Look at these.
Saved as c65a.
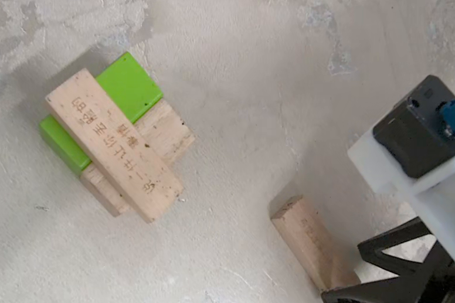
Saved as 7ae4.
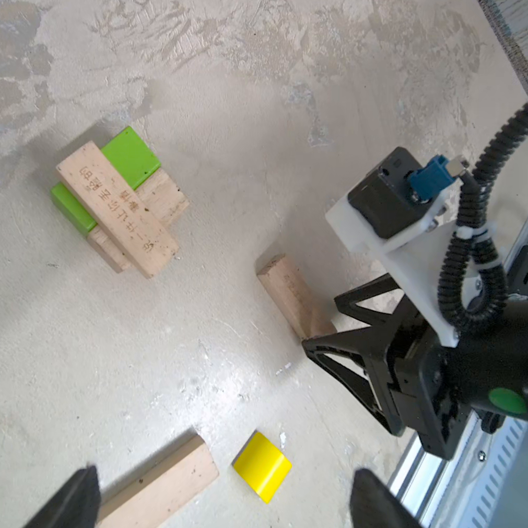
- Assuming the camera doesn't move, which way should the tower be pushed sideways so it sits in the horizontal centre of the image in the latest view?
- right
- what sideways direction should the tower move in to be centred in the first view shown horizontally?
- right
